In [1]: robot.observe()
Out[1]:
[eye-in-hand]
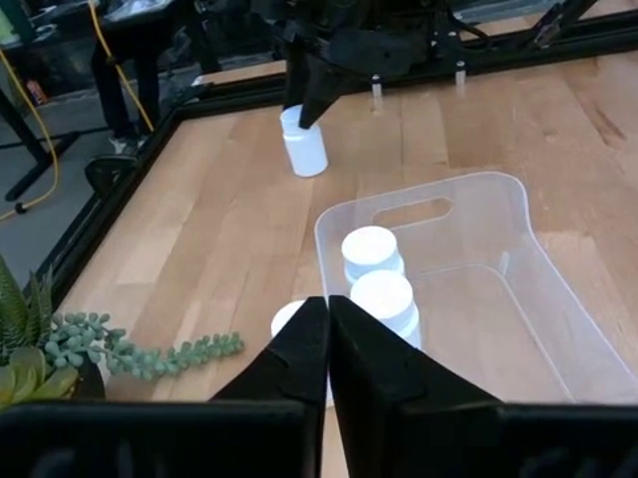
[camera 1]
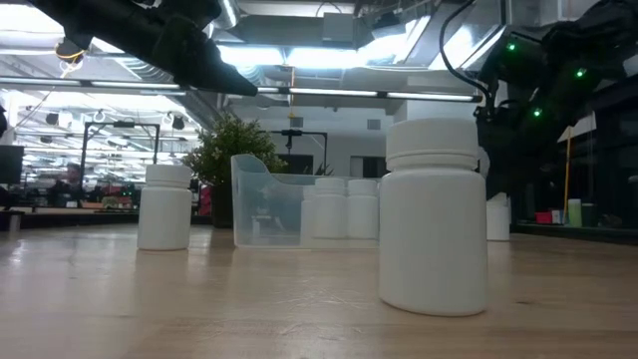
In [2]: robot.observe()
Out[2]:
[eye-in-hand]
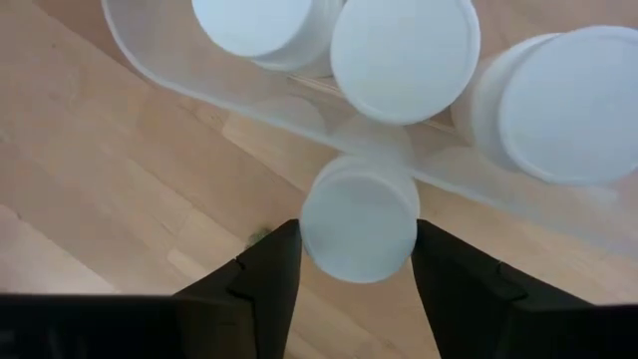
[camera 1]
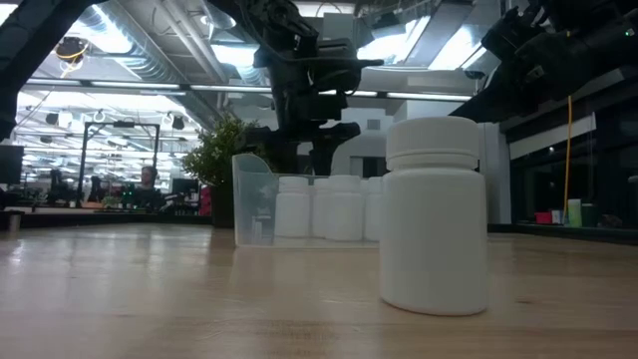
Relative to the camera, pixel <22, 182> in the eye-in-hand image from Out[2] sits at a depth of 22 cm.
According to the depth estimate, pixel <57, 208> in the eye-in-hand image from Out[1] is 215 cm from the camera.
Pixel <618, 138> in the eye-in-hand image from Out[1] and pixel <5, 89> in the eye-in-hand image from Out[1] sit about 314 cm from each other.
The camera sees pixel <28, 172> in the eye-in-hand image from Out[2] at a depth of 22 cm.
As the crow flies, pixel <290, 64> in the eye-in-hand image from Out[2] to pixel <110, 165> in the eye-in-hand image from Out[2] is 16 cm.
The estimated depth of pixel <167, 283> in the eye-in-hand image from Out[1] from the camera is 40 cm.
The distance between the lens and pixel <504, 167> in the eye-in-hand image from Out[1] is 44 cm.
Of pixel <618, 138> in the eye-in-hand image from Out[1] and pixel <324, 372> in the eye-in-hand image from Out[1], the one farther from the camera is pixel <618, 138> in the eye-in-hand image from Out[1].
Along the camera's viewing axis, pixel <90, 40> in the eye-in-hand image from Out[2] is 18 cm out.
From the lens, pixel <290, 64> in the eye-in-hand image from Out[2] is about 10 cm away.
